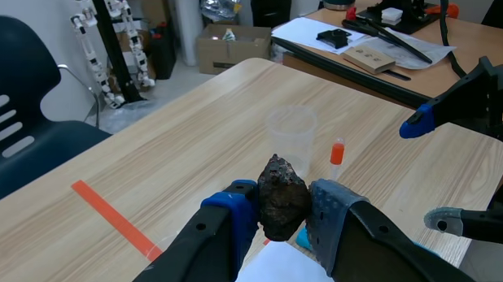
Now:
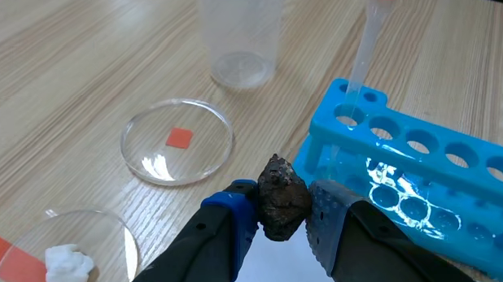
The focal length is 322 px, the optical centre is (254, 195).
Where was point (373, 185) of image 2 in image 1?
hidden
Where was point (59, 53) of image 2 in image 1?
[187, 144]
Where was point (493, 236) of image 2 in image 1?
out of view
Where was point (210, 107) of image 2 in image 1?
hidden
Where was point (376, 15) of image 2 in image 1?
[334, 169]
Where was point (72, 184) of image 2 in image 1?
[185, 220]
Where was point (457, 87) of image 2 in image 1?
[429, 195]
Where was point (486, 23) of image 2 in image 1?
[469, 152]
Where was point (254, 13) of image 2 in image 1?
[294, 145]
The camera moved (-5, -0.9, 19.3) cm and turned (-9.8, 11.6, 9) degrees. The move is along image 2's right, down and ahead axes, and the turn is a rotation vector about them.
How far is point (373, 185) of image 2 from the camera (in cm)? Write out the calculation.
Match in image 1: hidden, so can't triangulate
Depth by eye ≈ 23.0 cm
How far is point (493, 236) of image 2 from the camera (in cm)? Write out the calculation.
Match in image 1: out of view, so can't triangulate
Depth by eye ≈ 20.5 cm
